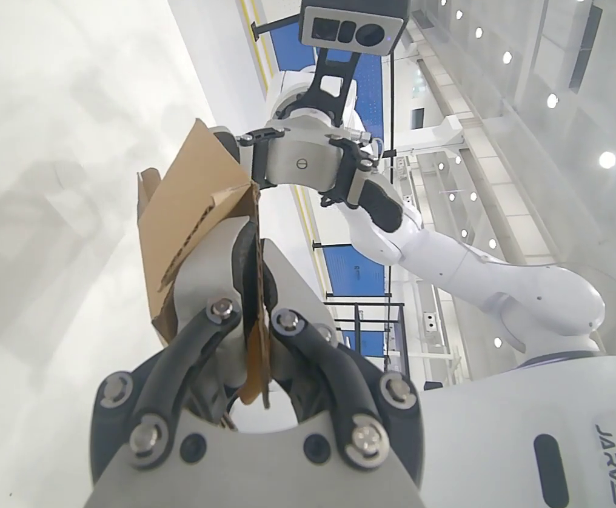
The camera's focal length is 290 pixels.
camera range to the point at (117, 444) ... 2 inches.
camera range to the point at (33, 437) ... 8 inches.
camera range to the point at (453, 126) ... 218 inches.
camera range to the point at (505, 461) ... 13 inches.
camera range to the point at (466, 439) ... 15 inches.
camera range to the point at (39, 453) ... 8 inches.
